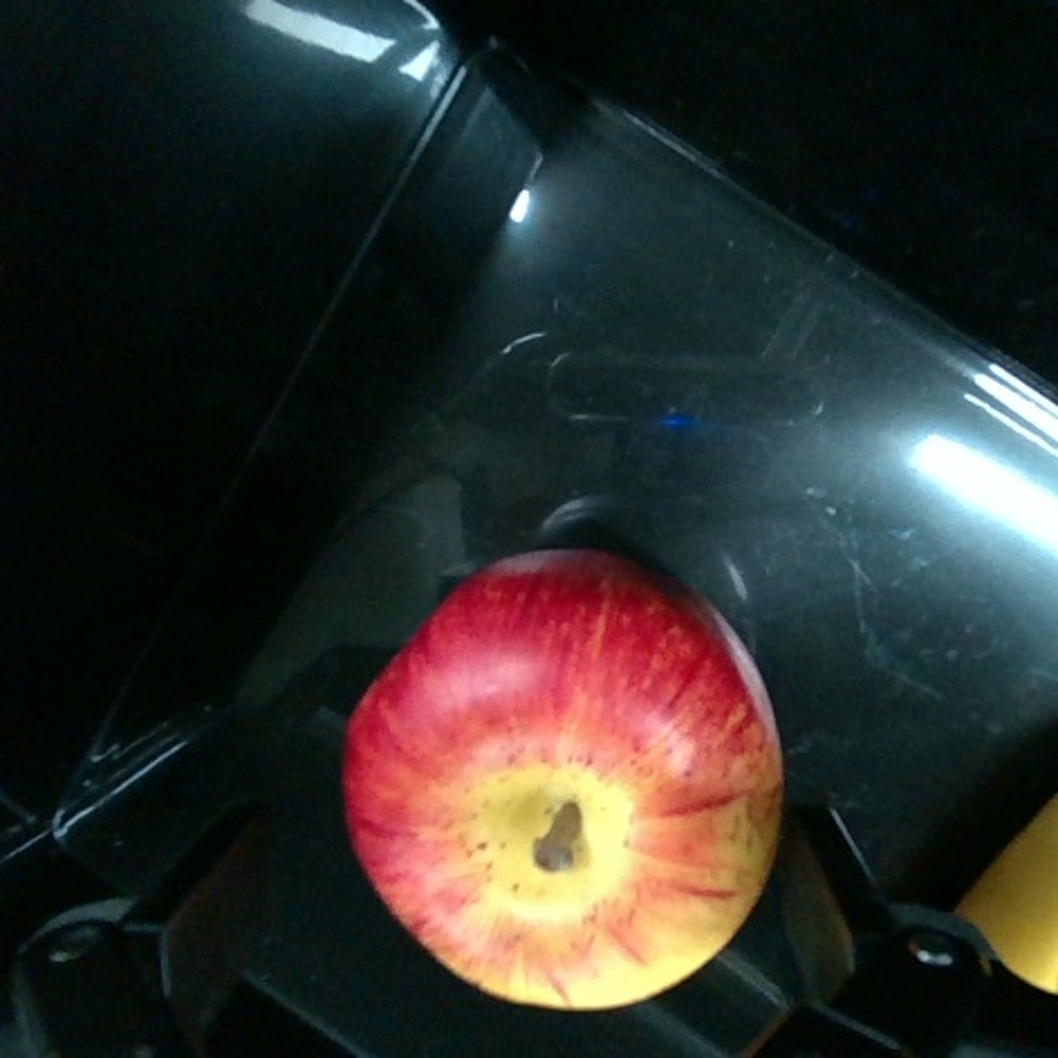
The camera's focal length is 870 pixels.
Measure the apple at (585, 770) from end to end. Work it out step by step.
Actual size: about 7.0 cm
Edges: (430, 952), (719, 615)
Size in the image = sqrt((719 - 430)^2 + (952 - 615)^2) = 444 px
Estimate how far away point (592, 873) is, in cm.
12.5
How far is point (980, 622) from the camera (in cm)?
17.9
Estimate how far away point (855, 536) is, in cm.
18.0
